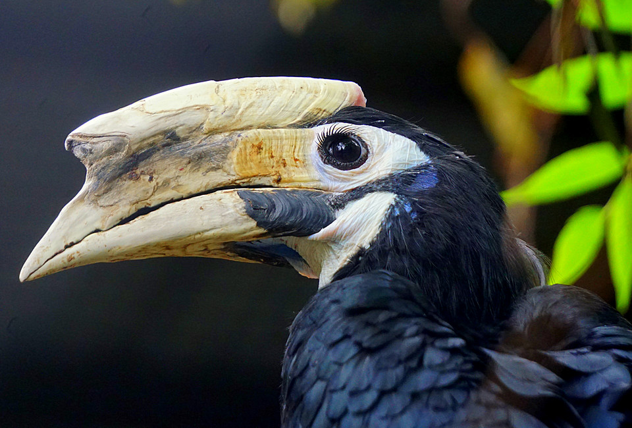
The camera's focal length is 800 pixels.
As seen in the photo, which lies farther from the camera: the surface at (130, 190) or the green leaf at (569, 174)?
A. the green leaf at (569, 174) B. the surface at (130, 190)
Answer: B
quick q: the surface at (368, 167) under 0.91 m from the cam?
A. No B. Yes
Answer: B
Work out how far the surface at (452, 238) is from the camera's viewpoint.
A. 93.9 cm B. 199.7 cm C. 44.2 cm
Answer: C
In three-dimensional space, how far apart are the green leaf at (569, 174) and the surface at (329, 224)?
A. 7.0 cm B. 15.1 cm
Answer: B
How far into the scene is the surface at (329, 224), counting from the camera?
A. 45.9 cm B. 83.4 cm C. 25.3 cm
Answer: A
